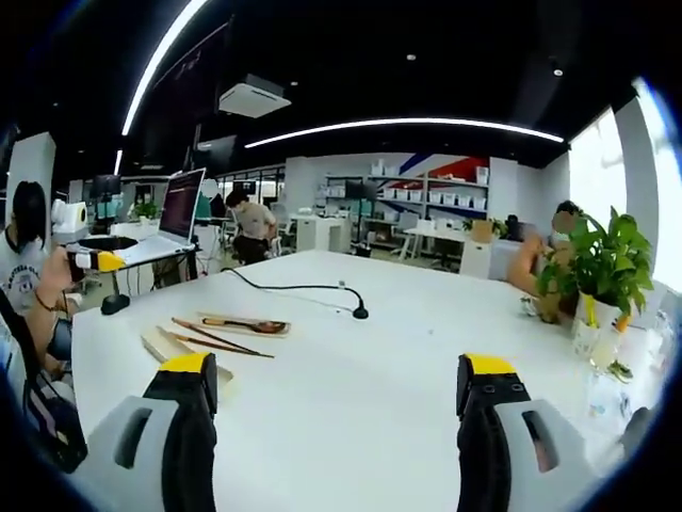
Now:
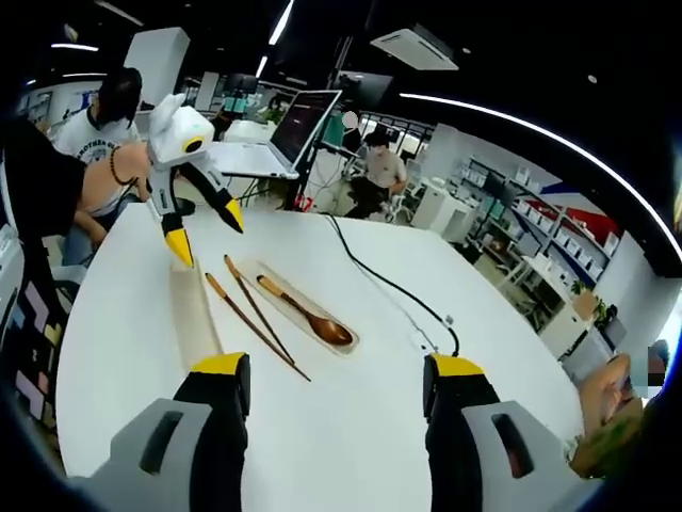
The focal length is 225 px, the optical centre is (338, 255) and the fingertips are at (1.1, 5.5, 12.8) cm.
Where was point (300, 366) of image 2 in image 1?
[262, 352]
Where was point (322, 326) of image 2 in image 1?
[262, 327]
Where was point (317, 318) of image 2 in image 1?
[255, 324]
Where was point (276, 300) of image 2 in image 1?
[222, 327]
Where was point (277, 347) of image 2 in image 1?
[239, 349]
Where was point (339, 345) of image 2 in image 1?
[278, 331]
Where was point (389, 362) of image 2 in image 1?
[319, 327]
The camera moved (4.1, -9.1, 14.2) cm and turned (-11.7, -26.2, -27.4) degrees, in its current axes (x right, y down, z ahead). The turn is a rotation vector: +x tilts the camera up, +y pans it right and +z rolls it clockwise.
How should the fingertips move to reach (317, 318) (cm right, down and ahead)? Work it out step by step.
Match in image 1: (255, 324)
Lens distortion: small
With the camera's turn undone = (255, 324) rotated by (11.7, 26.2, 27.4) degrees = (349, 256)
Shift in y = 256 - 318 = -62 px
Pixels from centre = 256 - 255 = 1 px
Depth = (focal length × move down - pixels from centre × move ahead) / shift = (225 × (-9.1) - 1 × 14.2) / (-62) = (-2047.5 - 14.2) / (-62) = -2061.7 / (-62) = 33.3 cm
Right of the camera ≈ -3.2 cm
Down from the camera ≈ 9.6 cm
Offset = (right, down, depth) - fingertips = (-3.2, 9.6, 33.3) - (1.1, 5.5, 12.8) = (-4.3, 4.1, 20.5) cm
Between the fingers? no
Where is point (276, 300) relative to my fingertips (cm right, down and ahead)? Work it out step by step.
Match in image 1: (222, 327)
Lens distortion: noticeable, but triangulation still works here
With the camera's turn undone = (222, 327) rotated by (11.7, 26.2, 27.4) degrees = (325, 244)
Shift in y = 244 - 300 = -56 px
Pixels from centre = 244 - 255 = -11 px
Depth = (focal length × move down - pixels from centre × move ahead) / shift = (225 × (-9.1) - (-11) × 14.2) / (-56) = (-2047.5 - (-156.2)) / (-56) = -1891.3 / (-56) = 33.8 cm
Right of the camera ≈ -9.7 cm
Down from the camera ≈ 7.0 cm
Offset = (right, down, depth) - fingertips = (-9.7, 7.0, 33.8) - (1.1, 5.5, 12.8) = (-10.8, 1.5, 21.0) cm
Between the fingers? no
